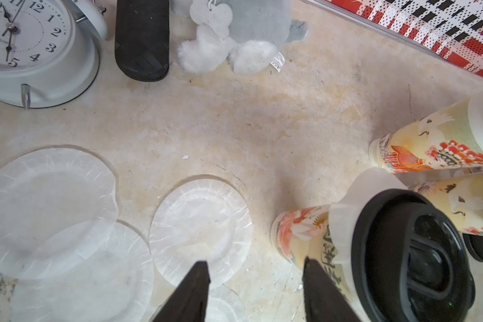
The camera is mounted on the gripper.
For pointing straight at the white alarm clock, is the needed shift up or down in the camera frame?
Up.
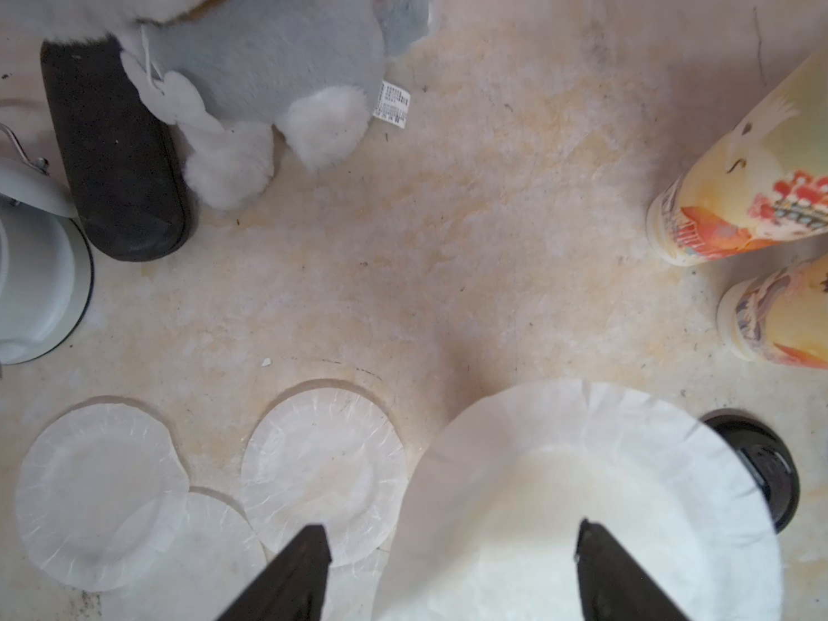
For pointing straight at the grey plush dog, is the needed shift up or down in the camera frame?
Up.
